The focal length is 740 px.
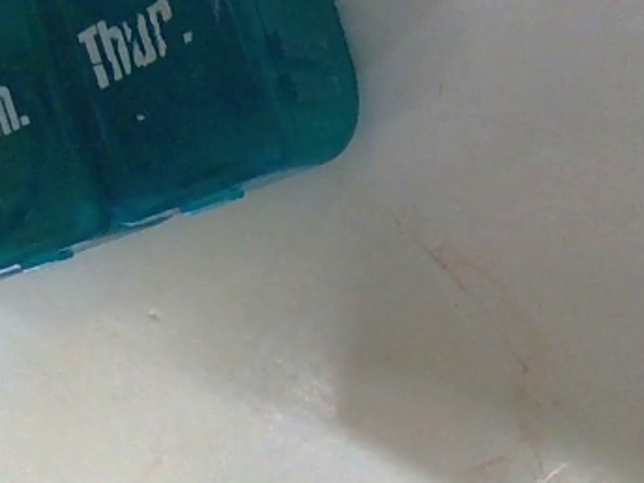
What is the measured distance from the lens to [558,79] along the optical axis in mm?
82

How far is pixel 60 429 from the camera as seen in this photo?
0.137 metres

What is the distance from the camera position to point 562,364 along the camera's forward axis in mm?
87

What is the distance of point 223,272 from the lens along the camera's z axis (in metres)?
0.112

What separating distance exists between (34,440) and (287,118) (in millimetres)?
94

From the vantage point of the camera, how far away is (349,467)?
0.106 metres

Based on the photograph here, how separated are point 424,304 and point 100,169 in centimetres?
4.3

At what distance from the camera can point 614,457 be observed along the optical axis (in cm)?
8.5

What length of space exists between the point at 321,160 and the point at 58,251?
3.8cm

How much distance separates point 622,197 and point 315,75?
3.8 cm

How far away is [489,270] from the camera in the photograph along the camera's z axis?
90 millimetres

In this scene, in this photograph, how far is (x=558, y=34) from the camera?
0.081m

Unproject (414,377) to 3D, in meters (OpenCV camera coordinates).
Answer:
(0.013, 0.018, 0.098)

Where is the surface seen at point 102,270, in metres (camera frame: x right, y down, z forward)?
(-0.036, 0.005, 0.125)

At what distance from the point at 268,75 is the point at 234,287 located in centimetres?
4.0

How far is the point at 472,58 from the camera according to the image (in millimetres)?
87

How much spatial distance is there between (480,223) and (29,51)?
59 millimetres

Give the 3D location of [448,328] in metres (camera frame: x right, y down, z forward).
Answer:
(0.016, 0.011, 0.094)
